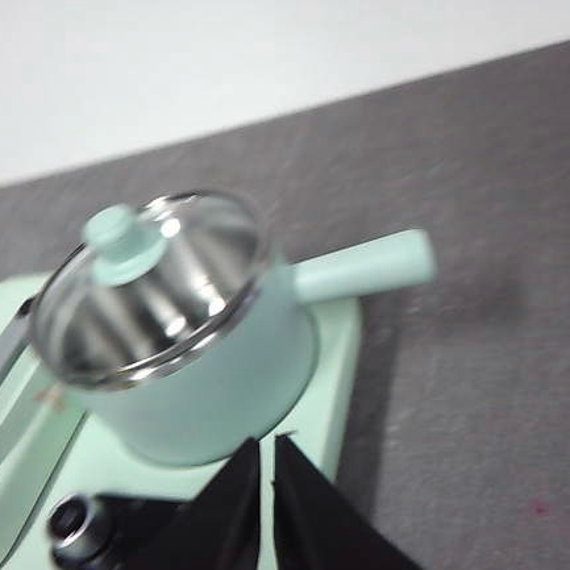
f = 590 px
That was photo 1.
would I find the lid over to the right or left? left
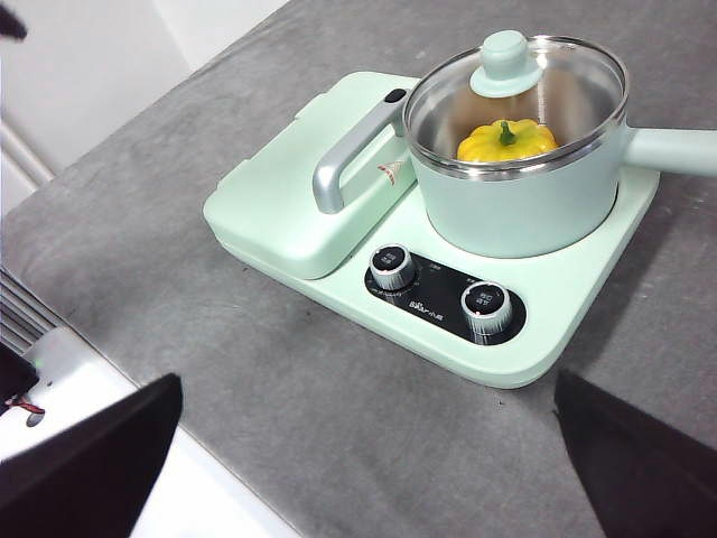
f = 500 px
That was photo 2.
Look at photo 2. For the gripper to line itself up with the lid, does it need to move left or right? right
